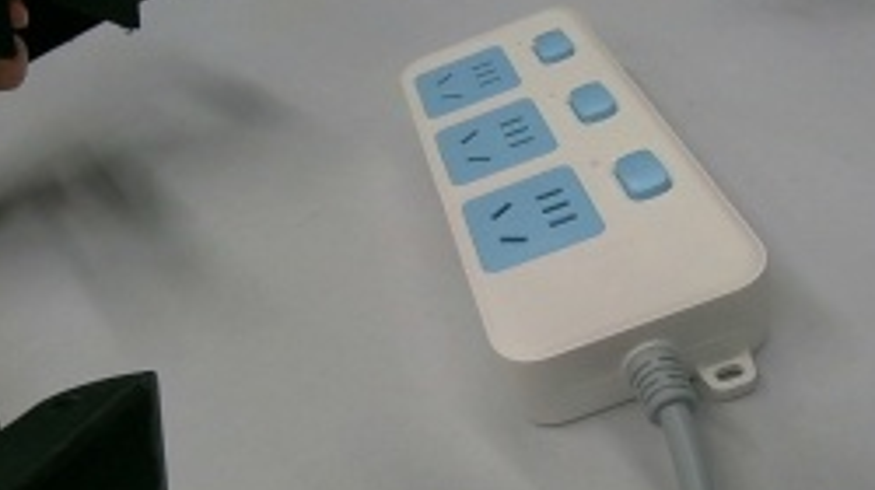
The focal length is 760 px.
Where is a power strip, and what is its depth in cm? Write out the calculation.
Position in the image: (614, 253)
Edge pixels: (463, 266), (710, 179)
Size in the image = √((710 - 463)² + (266 - 179)²) = 262 px
Real size ≈ 6.9 cm
Depth = focal length · real size / size in the image = 760 · 6.9 / 262 = 20.0 cm
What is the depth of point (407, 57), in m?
0.356
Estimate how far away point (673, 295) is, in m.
0.178
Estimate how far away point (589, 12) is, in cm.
33.4
